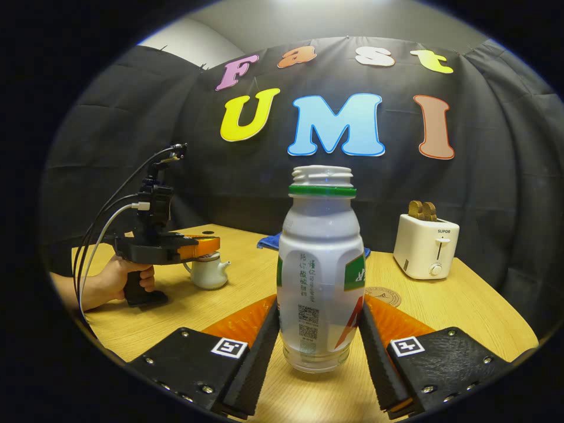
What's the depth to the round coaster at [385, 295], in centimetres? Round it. About 30 cm.
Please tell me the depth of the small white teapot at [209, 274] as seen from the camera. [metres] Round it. About 0.33 m.
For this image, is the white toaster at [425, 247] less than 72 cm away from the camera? Yes.
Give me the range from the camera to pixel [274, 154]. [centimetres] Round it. About 72 cm.
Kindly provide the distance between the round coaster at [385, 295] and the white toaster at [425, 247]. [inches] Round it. About 6 in.
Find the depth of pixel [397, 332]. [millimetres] About 65 mm.
